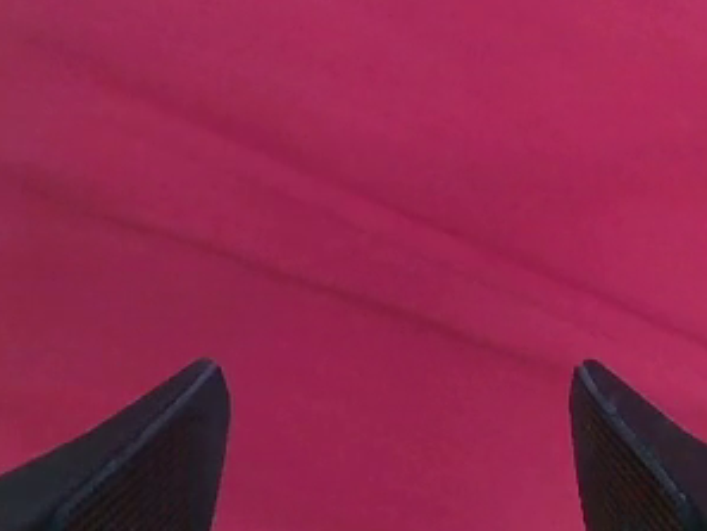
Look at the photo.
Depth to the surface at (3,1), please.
23.6cm from the camera.
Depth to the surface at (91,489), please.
9.5cm from the camera.
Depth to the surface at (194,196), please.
24.7cm from the camera.
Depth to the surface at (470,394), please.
26.4cm from the camera.
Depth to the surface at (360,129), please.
25.0cm from the camera.
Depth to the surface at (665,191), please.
26.4cm from the camera.
